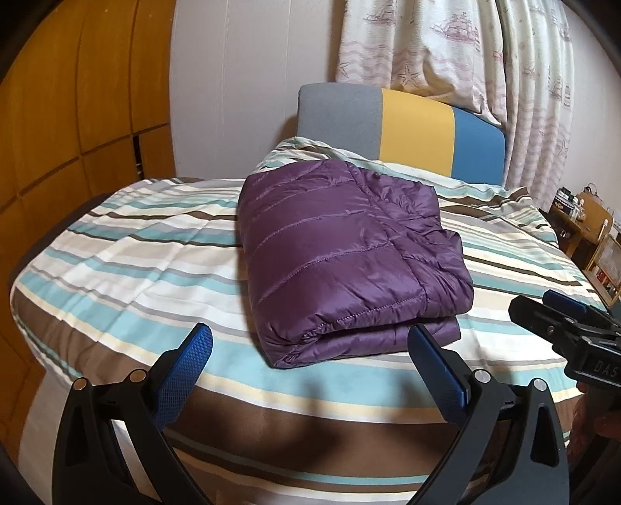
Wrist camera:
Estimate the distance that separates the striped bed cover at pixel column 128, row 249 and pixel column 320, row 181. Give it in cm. About 33.6 cm.
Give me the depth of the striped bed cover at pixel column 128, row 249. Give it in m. It's roughly 0.326 m from the lens.
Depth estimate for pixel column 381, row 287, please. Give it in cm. 18.4 cm, roughly.
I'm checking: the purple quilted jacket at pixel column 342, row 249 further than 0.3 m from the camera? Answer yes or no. No.
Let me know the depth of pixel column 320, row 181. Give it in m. About 0.298 m.
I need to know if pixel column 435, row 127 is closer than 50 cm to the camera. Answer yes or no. No.
